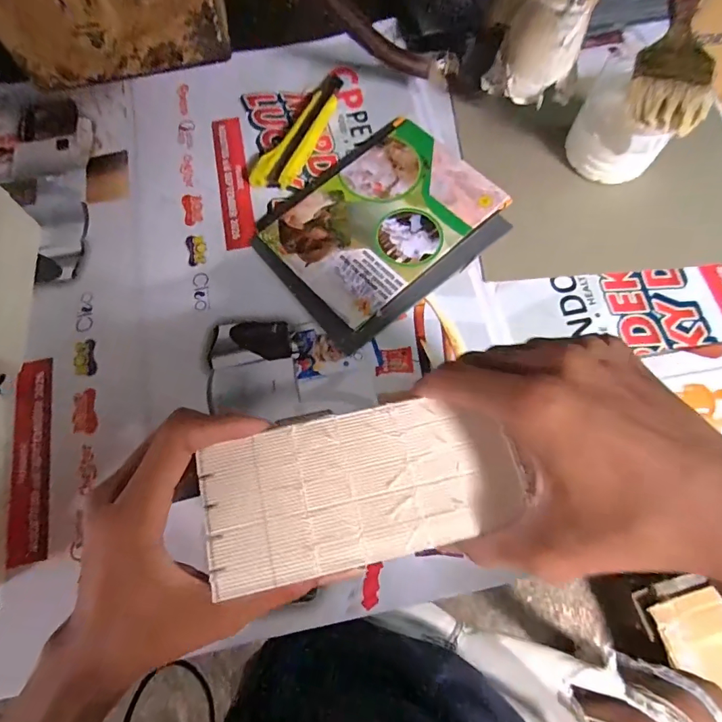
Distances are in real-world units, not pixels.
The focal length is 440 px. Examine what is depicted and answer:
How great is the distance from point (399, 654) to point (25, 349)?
1.528 feet

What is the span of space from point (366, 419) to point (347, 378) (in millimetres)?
171

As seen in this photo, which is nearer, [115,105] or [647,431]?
[647,431]

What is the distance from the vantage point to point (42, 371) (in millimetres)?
398

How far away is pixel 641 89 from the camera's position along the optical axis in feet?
1.194

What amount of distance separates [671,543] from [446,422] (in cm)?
9.8

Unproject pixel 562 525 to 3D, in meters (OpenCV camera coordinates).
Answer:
(0.082, 0.067, 0.177)

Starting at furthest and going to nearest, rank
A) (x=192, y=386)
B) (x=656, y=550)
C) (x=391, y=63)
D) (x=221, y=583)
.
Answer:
1. (x=391, y=63)
2. (x=192, y=386)
3. (x=221, y=583)
4. (x=656, y=550)

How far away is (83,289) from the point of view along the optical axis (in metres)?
0.429

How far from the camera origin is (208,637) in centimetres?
20.7

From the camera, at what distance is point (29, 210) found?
17.46 inches

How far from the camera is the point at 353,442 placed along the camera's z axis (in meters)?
0.217

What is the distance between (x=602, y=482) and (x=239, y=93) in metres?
0.537

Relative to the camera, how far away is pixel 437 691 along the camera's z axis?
0.402m

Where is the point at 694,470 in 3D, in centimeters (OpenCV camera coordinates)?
(12.0, 4.0, 15.8)

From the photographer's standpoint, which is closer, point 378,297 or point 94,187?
point 378,297

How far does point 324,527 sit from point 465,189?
37.0 centimetres

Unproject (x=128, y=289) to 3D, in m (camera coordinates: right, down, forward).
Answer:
(-0.228, -0.070, 0.428)

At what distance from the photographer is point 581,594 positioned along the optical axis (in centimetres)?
103.9

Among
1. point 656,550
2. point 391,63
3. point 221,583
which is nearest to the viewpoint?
point 656,550

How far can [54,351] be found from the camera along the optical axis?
0.404 m

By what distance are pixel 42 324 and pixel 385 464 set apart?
1.248 feet

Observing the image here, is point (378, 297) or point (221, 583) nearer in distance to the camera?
point (221, 583)
